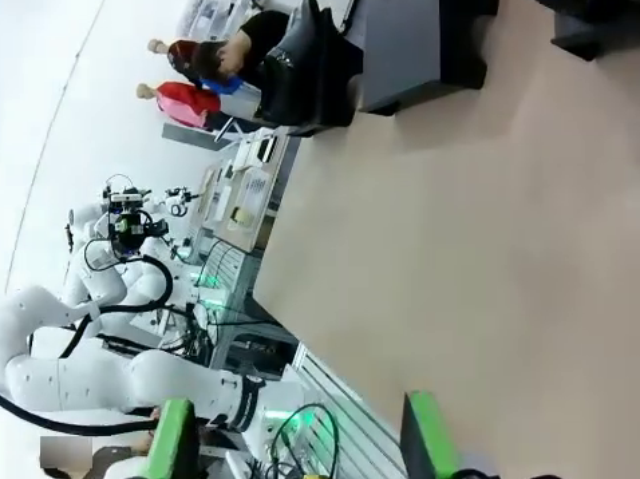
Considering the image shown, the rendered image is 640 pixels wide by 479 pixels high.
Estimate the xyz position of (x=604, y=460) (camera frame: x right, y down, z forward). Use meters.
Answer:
(0.197, 0.144, 0.263)

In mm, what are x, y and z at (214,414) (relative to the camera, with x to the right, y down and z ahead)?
(-224, 374, 973)

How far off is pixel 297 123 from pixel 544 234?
27.37 inches

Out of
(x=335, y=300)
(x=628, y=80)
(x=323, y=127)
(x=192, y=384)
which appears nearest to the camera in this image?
(x=628, y=80)

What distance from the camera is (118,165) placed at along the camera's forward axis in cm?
406.4

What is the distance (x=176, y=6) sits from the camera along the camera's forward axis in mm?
4143

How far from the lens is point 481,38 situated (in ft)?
1.88

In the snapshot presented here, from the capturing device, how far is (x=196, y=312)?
7.312 ft

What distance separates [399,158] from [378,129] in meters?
0.12

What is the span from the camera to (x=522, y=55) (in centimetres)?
48.6

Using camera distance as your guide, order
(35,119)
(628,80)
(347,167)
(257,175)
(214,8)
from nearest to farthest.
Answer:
(628,80) < (347,167) < (257,175) < (35,119) < (214,8)

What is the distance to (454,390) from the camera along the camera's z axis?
1.419 ft

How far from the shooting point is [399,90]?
1.996 ft

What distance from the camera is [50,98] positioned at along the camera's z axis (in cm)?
376.4

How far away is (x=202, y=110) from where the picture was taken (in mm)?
4368

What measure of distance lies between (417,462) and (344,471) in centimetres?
76.0

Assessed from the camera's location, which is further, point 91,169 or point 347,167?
point 91,169

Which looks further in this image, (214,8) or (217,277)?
(214,8)

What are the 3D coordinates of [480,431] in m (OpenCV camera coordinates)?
(0.142, 0.164, 0.383)

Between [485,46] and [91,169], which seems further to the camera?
[91,169]

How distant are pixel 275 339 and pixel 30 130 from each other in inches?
123.92

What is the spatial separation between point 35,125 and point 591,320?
450.6 centimetres

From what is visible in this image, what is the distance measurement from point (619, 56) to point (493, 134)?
0.579ft
